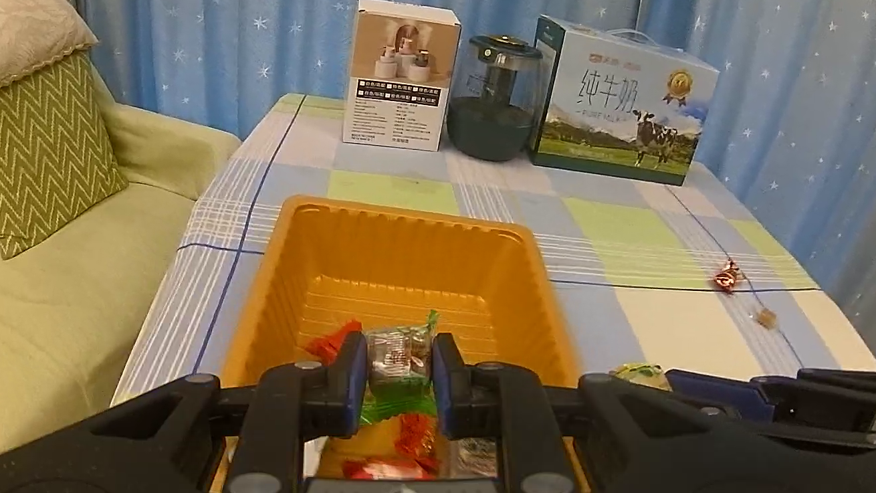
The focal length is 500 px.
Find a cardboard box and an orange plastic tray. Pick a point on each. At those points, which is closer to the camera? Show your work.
Cardboard box: pixel (405, 47), depth ≈ 61.3 cm
Orange plastic tray: pixel (338, 261), depth ≈ 42.9 cm
Compare the depths: 42.9 < 61.3
Answer: orange plastic tray
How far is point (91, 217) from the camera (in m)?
0.966
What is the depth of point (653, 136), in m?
0.685
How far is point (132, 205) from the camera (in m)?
1.029
